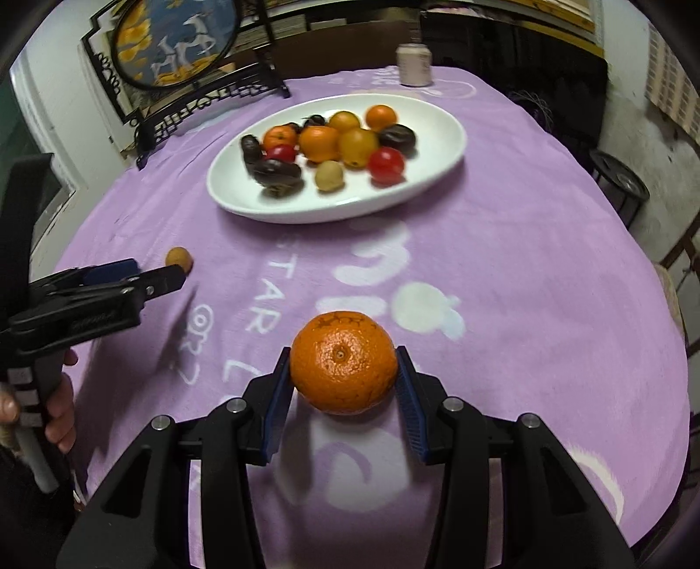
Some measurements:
**Question:** Seen from the camera, does the purple cloth located at (514, 285) appear farther or closer than the biggest orange located at (344, 364)?
**Answer:** Farther.

**Question:** Left or right: which way does the purple cloth located at (514, 285) travel to reach the biggest orange located at (344, 364) in this shot?
**Answer:** Left.

**Question:** With the gripper fingers opening to 80 millimetres, is the biggest orange located at (344, 364) narrow enough to fit between them? True or false?
**Answer:** True.

**Question:** In the frame, which way do you look from the white plate located at (441, 135) to find the biggest orange located at (344, 364): down or up?
**Answer:** Down.

**Question:** For the white plate located at (441, 135) to reach the purple cloth located at (514, 285), which depth direction relative to the camera is needed: farther or closer?
**Answer:** Closer.

